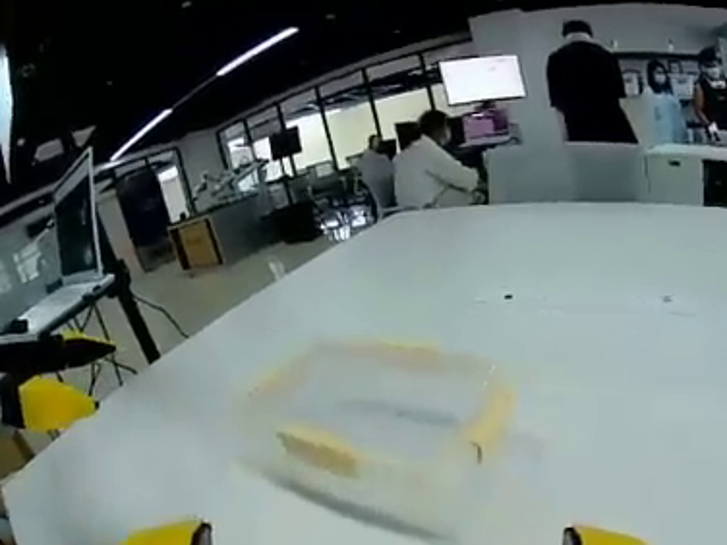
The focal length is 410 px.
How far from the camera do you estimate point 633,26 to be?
9.840ft

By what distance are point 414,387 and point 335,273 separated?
43.3 centimetres

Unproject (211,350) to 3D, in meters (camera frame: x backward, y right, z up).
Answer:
(-0.577, -0.231, -0.113)

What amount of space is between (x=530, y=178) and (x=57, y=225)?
120.2 cm

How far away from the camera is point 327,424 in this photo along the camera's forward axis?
345 millimetres

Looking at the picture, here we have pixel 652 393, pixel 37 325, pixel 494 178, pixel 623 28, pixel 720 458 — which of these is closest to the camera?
pixel 720 458

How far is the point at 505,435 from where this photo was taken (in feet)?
0.903

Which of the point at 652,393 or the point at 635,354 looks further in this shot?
the point at 635,354

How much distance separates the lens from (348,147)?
5.453 meters

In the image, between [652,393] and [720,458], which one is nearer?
[720,458]

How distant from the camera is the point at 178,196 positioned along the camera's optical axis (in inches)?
223.43

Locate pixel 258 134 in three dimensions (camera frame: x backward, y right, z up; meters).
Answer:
(-5.574, -1.532, 2.050)

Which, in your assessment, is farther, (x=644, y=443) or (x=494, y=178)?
(x=494, y=178)

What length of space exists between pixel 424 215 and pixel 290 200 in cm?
423.2

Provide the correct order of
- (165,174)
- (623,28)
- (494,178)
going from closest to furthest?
(494,178) < (623,28) < (165,174)

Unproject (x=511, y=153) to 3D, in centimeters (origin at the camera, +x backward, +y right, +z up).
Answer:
(-102.5, 39.5, 33.4)

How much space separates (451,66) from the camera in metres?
2.583

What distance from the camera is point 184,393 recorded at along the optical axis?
470 millimetres

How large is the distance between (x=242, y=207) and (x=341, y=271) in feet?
14.142

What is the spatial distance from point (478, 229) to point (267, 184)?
467.9cm

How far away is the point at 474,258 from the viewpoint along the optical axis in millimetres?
669

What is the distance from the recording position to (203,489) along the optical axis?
0.291m

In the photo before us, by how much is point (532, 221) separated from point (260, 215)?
4.513 m
